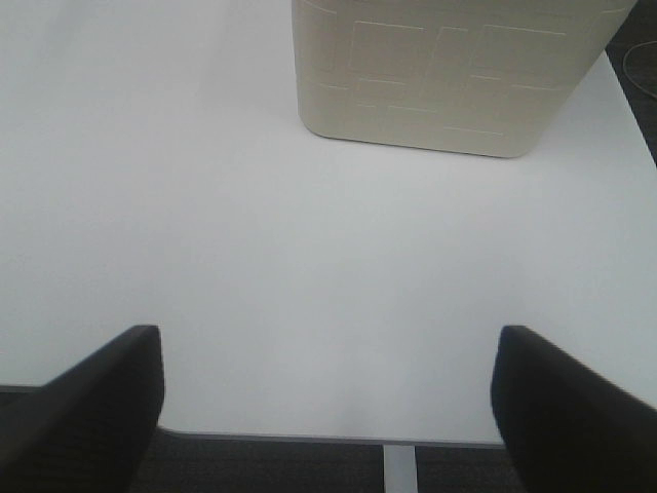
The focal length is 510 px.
[request] to reach the beige basket seen at column 451, row 72 do the jaws go right? Return a boolean.
[reply] True
[request] How far forward, along the gripper's axis, is the beige basket seen at column 451, row 72 from the tips of the jaws? Measure in millimeters. Don't use digits.
[reply] Two hundred ninety-four millimetres.
[request] Please report the up or down distance, in the wrist camera image, between the gripper's pointing line and the beige basket seen at column 451, row 72. Measure in millimeters. Don't use digits.
[reply] Up: forty-four millimetres.
